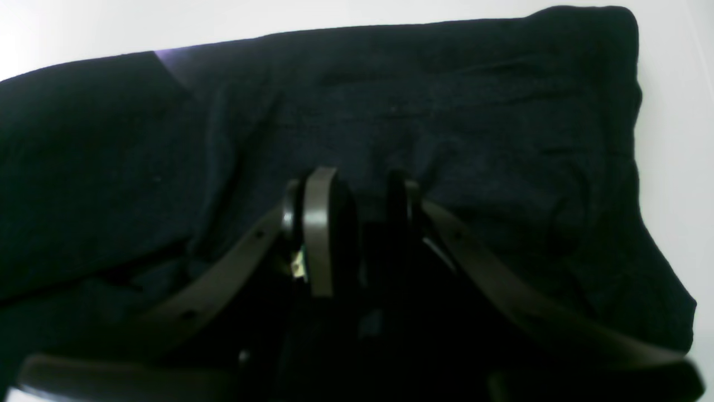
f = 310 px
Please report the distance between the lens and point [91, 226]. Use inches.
5.7in

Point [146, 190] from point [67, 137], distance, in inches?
1.9in

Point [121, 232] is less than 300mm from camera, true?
yes

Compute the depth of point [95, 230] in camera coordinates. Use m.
0.144m

